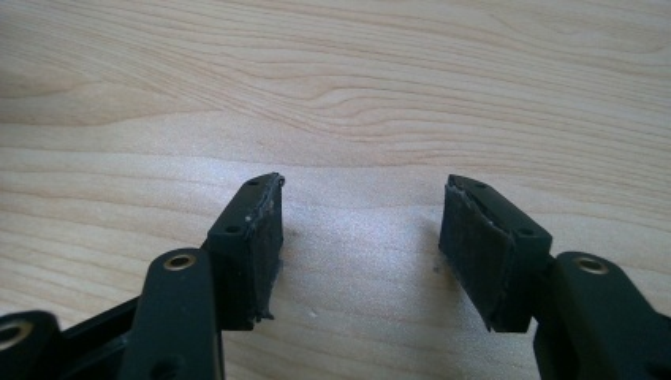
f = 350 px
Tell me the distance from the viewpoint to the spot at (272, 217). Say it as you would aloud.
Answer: eighty-four millimetres
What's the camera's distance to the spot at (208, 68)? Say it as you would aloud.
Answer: one hundred forty-six millimetres
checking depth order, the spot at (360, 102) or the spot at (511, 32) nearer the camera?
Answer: the spot at (360, 102)
